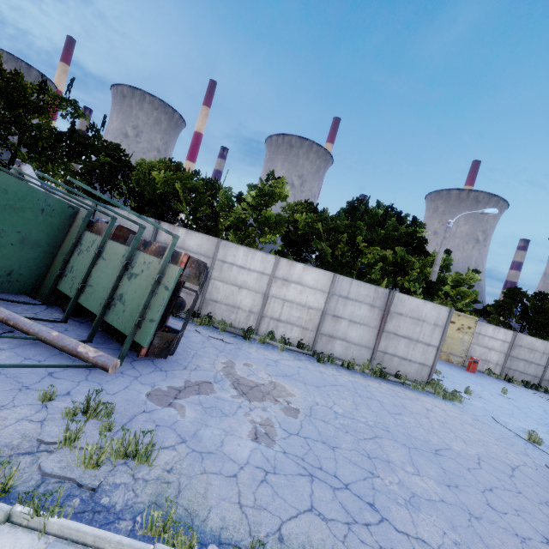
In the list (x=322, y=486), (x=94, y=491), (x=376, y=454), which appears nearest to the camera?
(x=94, y=491)

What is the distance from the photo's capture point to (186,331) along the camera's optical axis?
10234 millimetres

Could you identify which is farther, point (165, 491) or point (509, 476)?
point (509, 476)

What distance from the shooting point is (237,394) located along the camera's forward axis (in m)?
6.76

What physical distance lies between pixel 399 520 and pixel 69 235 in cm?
1143

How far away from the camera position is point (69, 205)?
9188 millimetres

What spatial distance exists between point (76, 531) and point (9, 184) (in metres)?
9.16

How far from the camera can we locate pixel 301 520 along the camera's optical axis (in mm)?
3830

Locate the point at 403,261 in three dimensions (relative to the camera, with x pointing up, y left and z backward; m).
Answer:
(0.72, -6.95, -14.78)

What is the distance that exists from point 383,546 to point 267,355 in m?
6.74

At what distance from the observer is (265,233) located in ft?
44.5

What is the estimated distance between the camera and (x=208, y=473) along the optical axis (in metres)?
4.15

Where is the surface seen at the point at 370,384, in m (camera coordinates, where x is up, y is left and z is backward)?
(-4.20, -3.64, -10.45)

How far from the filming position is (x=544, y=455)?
28.6 feet

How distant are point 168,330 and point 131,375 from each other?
161cm

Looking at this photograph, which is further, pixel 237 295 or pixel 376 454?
pixel 237 295

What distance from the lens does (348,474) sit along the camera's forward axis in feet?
16.6

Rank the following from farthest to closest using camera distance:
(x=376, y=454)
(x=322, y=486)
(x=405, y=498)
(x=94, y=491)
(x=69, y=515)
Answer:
(x=376, y=454)
(x=405, y=498)
(x=322, y=486)
(x=94, y=491)
(x=69, y=515)

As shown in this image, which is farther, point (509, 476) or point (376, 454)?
point (509, 476)

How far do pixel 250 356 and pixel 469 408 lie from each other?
930 cm

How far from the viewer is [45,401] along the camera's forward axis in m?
4.60

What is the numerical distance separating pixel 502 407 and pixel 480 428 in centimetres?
504

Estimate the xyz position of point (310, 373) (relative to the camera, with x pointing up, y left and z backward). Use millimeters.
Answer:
(-3505, -1259, -9711)
